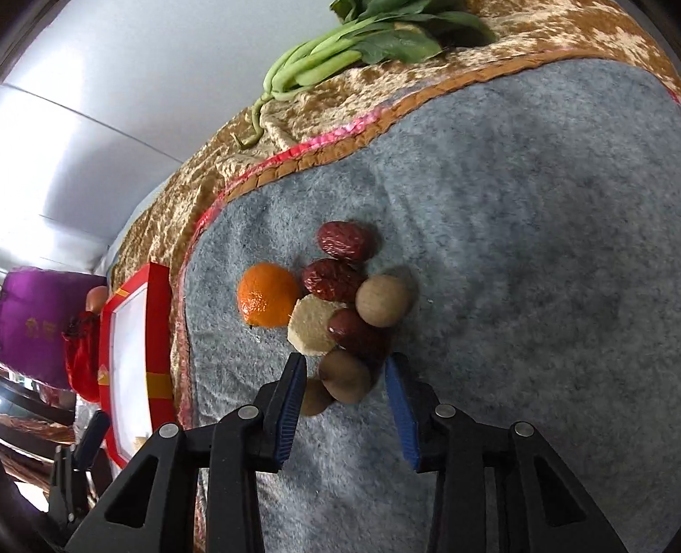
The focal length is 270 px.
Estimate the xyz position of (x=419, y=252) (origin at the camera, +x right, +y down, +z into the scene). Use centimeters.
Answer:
(3.5, -1.1, 11.5)

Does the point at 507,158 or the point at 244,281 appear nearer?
the point at 507,158

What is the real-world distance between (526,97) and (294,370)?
6.59 inches

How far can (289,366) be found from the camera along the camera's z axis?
4.21 inches

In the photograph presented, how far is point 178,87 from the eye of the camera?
205mm

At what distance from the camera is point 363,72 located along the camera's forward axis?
171 millimetres

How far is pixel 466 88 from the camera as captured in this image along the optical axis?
104 mm

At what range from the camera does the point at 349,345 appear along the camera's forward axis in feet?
0.387

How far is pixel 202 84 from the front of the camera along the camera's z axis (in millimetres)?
210

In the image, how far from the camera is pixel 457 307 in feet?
0.342

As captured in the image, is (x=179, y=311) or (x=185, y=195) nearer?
(x=179, y=311)

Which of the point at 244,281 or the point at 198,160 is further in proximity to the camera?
the point at 198,160

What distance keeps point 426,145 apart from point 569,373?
0.115 metres

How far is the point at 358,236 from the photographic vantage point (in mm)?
121

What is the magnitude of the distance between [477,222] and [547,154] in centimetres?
4.9

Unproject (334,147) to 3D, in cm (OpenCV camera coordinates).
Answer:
(-0.4, -7.9, 15.5)

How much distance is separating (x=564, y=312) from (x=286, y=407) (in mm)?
110
